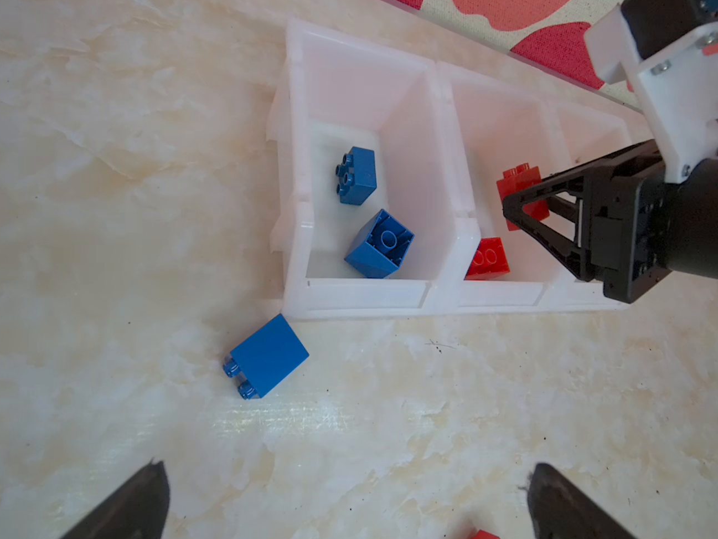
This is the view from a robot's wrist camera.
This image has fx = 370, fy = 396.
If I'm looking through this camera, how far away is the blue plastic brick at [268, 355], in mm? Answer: 226
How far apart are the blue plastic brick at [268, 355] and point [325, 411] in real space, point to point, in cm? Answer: 6.6
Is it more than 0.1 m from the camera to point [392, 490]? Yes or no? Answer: yes
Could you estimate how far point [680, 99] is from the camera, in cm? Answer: 19.2
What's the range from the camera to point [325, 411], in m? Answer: 0.262
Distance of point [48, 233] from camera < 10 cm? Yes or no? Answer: no
